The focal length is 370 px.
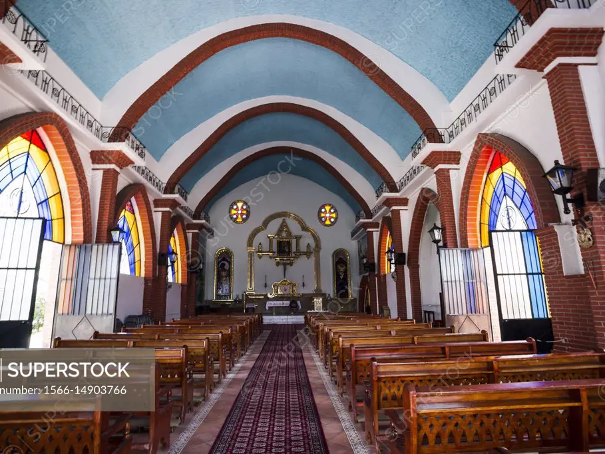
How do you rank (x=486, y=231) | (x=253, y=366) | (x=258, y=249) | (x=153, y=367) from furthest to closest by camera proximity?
(x=258, y=249) → (x=486, y=231) → (x=253, y=366) → (x=153, y=367)

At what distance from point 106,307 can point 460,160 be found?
9379 mm

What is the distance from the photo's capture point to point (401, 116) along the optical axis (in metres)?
12.3

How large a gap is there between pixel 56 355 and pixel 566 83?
7.25 meters

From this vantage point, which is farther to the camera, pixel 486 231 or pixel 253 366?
pixel 486 231

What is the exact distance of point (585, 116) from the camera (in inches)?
203

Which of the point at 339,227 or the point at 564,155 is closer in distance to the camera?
the point at 564,155

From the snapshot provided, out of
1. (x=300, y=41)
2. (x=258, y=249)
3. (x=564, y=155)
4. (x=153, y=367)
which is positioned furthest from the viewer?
(x=258, y=249)

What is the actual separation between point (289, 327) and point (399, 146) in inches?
368

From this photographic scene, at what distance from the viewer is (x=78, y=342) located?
522cm

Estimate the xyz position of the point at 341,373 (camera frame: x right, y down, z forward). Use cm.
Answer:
(58, 215, 548)

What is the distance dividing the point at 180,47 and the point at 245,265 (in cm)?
1461

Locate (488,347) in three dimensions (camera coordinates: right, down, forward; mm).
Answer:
(2309, 1502, 4643)

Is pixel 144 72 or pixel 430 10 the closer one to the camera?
pixel 430 10

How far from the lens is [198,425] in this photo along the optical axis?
174 inches

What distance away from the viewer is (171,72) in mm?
10062

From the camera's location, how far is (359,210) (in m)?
22.4

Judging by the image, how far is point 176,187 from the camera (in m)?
14.8

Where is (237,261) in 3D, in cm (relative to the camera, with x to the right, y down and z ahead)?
(-401, 211, 2287)

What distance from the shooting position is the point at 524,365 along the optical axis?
136 inches

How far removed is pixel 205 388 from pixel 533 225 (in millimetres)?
7658

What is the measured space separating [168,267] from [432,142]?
33.1ft

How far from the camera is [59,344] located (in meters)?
5.09
